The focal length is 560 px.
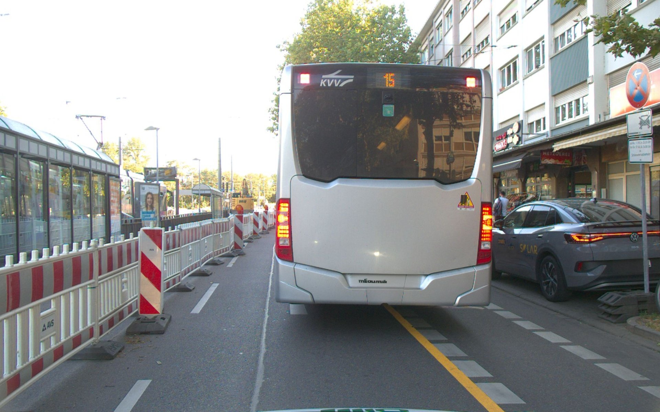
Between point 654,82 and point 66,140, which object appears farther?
point 66,140

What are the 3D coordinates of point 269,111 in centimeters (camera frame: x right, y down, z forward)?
(-512, -677, 4324)

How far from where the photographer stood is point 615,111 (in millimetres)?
15106

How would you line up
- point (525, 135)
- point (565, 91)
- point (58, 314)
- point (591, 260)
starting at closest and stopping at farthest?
point (58, 314) → point (591, 260) → point (565, 91) → point (525, 135)

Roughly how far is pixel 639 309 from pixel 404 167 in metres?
3.88

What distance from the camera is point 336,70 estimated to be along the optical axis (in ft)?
20.6

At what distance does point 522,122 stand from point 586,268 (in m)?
19.5

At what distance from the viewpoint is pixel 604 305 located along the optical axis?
7.74m

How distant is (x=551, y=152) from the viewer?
2051 cm

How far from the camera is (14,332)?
3893mm

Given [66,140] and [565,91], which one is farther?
[565,91]

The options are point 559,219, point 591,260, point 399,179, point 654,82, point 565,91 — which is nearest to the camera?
point 399,179

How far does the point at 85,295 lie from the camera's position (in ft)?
17.3

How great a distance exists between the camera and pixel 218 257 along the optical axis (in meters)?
15.9

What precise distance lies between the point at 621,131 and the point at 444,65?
405 inches

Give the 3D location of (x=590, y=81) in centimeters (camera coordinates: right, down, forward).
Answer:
(893, -407, 1949)

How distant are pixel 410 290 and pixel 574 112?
58.2 ft

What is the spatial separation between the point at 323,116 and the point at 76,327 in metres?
3.20

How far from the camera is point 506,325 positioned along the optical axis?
7.31 meters

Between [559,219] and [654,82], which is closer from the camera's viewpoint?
[654,82]

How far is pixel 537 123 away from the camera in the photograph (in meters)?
26.3

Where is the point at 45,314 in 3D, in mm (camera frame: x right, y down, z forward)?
(-2318, 855, 4441)

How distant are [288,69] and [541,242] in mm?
5445
